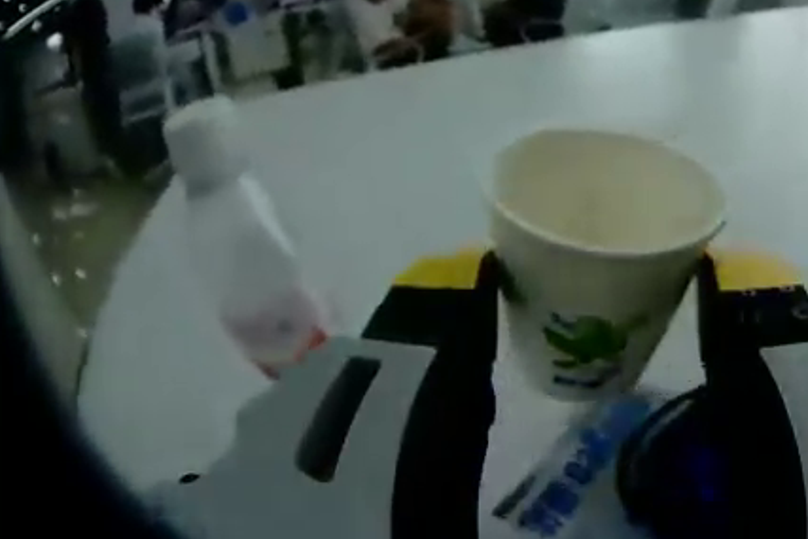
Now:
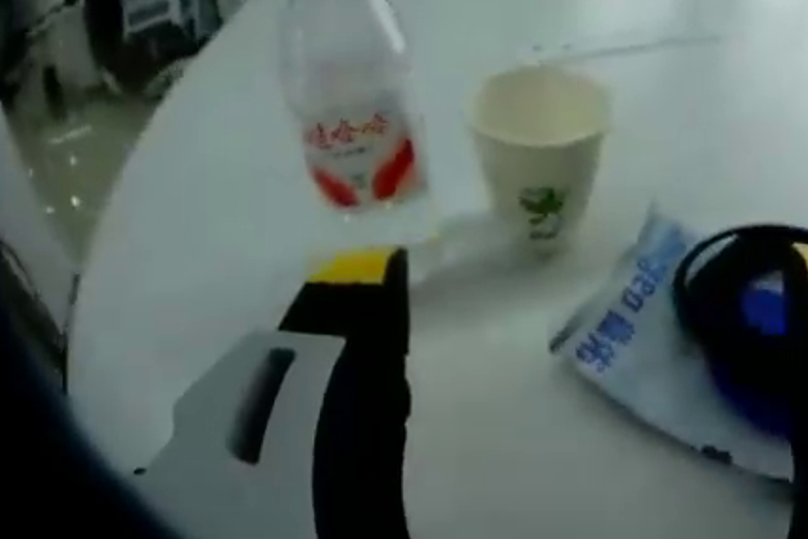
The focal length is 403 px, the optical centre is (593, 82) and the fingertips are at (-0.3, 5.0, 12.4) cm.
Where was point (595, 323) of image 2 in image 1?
[538, 494]
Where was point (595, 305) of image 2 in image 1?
[538, 478]
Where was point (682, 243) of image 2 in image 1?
[643, 406]
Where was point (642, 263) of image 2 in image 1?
[588, 434]
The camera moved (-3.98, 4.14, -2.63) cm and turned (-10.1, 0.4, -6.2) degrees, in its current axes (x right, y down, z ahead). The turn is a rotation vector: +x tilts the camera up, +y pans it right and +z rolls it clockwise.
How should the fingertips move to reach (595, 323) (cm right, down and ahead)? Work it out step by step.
In image 1: (538, 494)
Lens distortion: too large to triangulate
Depth by eye ≈ 14.5 cm
Right of the camera ≈ 0.1 cm
Down from the camera ≈ 9.9 cm
From the fingertips = (right, down, depth) - fingertips = (0.1, 9.9, 14.5) - (-0.3, 5.0, 12.4) = (0.4, 4.9, 2.1) cm
Would closing now pinch that exact spot? no
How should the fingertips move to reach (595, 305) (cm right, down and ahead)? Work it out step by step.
In image 1: (538, 478)
Lens distortion: too large to triangulate
Depth by eye ≈ 15.2 cm
Right of the camera ≈ 0.1 cm
Down from the camera ≈ 9.4 cm
From the fingertips = (right, down, depth) - fingertips = (0.1, 9.4, 15.2) - (-0.3, 5.0, 12.4) = (0.4, 4.4, 2.8) cm
Would closing now pinch that exact spot? no
